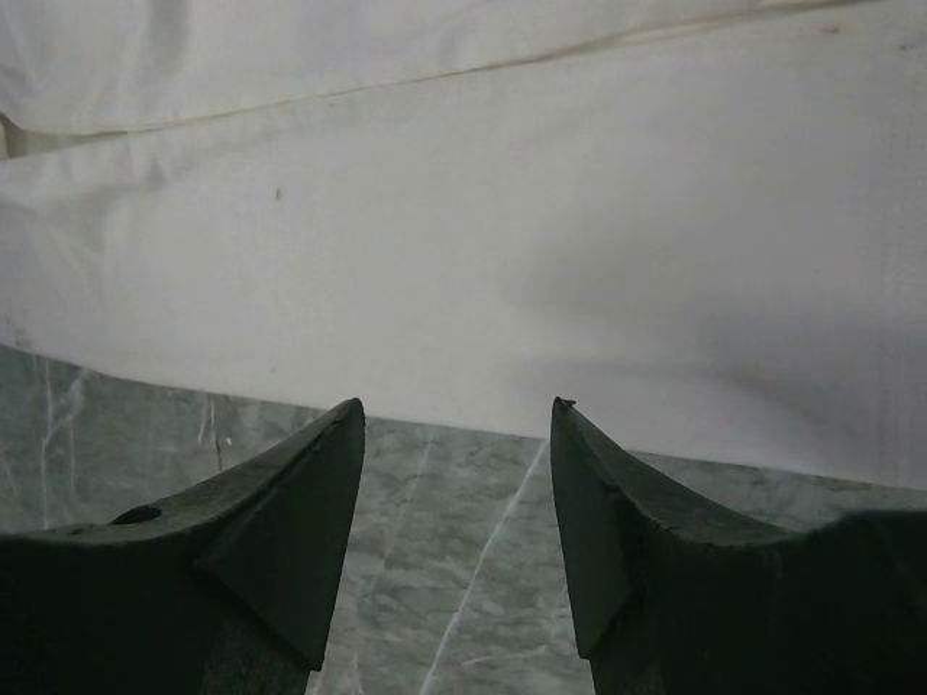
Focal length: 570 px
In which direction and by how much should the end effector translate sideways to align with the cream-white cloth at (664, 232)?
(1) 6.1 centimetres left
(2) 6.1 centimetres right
(2)
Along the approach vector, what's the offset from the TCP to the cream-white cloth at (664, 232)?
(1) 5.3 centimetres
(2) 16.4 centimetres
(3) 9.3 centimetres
(1)
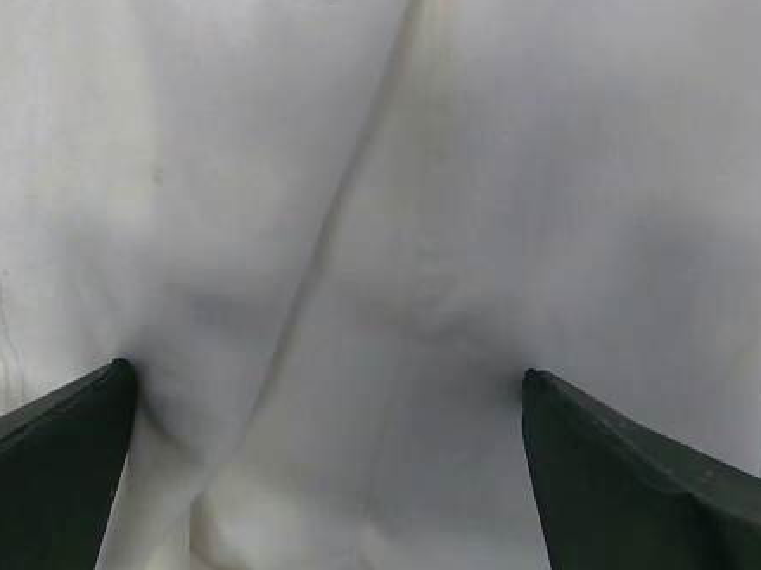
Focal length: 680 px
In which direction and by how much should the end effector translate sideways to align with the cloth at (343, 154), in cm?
0.3 centimetres right.
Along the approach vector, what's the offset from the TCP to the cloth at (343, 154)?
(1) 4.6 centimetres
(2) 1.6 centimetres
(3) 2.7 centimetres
(3)
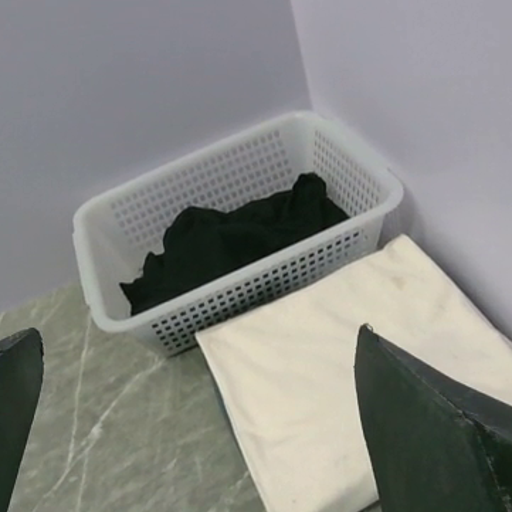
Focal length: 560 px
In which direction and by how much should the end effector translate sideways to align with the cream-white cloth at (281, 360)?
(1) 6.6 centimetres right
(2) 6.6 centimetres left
(1)
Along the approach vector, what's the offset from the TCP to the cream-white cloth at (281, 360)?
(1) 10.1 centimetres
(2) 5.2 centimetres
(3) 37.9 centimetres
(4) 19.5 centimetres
(4)
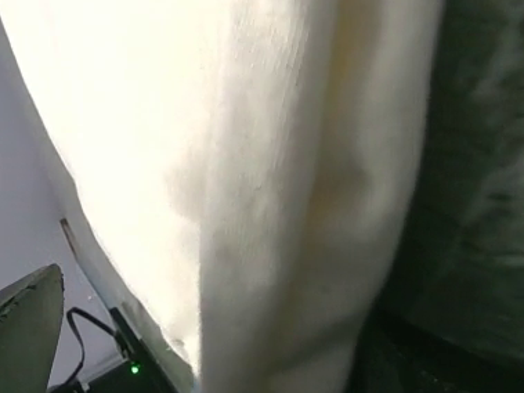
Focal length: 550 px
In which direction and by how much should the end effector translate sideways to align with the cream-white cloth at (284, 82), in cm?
1.6 centimetres right.
